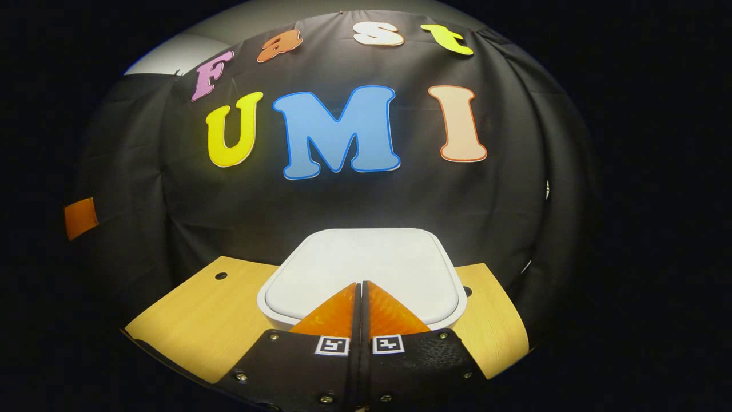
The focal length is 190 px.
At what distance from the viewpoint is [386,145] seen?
0.463 m

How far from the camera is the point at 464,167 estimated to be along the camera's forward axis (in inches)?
18.51

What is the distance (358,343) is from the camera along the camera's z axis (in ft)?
0.221

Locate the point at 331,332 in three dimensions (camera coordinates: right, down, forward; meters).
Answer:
(-0.017, 0.074, 0.077)

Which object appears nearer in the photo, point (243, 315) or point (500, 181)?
point (243, 315)

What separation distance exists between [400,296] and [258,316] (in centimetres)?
44.9

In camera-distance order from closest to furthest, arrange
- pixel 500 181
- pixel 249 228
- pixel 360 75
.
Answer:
pixel 360 75, pixel 500 181, pixel 249 228

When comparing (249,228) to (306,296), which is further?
(249,228)

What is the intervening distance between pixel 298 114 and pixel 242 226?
0.479 meters

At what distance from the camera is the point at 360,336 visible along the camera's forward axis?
7.4cm

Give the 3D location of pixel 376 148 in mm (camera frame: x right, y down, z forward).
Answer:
(34, -189, 467)

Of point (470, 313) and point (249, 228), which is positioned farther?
point (249, 228)

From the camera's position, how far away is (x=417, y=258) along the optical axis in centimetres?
21.2

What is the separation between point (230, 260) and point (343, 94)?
818 millimetres

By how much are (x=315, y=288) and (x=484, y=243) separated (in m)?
0.612

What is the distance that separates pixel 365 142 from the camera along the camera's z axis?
46.3cm

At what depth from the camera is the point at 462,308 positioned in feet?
0.401

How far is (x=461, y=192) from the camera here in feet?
1.625

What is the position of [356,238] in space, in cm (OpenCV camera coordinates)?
(-1.1, 4.9, 28.2)

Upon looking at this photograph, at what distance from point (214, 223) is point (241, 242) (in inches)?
6.12

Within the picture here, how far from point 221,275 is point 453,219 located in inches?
33.69

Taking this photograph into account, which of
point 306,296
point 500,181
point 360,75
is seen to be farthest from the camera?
point 500,181

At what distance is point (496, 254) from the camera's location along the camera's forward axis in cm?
54.9
